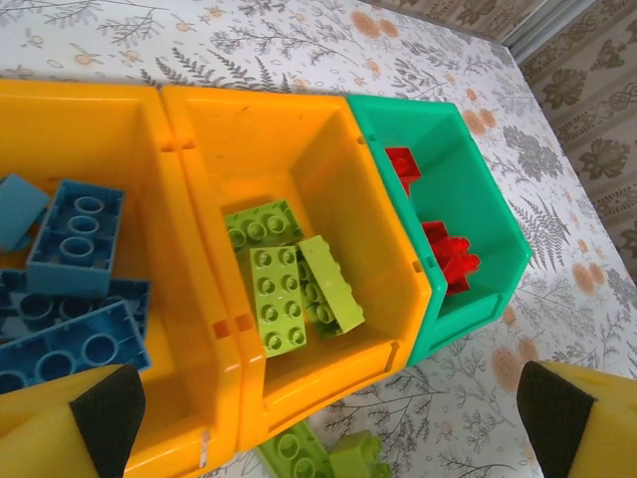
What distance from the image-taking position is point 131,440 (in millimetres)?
90

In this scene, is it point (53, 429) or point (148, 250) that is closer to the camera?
point (53, 429)

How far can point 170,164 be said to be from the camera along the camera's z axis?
17.6 centimetres

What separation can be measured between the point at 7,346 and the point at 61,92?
0.344 feet

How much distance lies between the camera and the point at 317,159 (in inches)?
11.03

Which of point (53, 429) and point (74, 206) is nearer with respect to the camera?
point (53, 429)

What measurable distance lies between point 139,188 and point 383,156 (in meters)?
0.147

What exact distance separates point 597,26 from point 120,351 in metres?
0.789

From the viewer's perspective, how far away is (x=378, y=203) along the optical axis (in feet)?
0.781

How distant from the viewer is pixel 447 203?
1.113 feet

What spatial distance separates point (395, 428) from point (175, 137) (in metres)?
0.234

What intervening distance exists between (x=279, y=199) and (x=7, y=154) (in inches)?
6.35

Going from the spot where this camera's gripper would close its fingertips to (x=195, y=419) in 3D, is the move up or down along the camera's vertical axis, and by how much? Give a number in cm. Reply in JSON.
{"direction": "down", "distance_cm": 4.9}

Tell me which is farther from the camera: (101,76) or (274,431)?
(101,76)

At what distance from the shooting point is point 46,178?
0.681ft

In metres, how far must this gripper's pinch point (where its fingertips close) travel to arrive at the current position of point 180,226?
0.106

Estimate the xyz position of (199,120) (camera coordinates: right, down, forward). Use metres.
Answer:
(-0.066, -0.064, 0.210)

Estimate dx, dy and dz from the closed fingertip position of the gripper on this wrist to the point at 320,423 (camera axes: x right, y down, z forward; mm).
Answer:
(-2, 82, 151)

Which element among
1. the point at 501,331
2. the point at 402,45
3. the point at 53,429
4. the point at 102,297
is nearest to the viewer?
the point at 53,429

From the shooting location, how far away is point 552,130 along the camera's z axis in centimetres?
61.4

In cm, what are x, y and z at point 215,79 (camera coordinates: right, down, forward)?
(-8.6, -12.9, 31.0)

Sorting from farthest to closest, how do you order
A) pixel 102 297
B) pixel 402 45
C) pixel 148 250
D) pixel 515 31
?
pixel 515 31, pixel 402 45, pixel 148 250, pixel 102 297

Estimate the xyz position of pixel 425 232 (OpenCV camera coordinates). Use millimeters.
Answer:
(88, -6, 330)

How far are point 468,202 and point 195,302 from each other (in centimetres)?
24.5

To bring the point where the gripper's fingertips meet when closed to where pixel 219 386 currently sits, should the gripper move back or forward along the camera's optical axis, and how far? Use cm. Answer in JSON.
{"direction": "forward", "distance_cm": 6.4}

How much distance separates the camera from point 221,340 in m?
0.157

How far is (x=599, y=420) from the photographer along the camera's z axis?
0.220ft
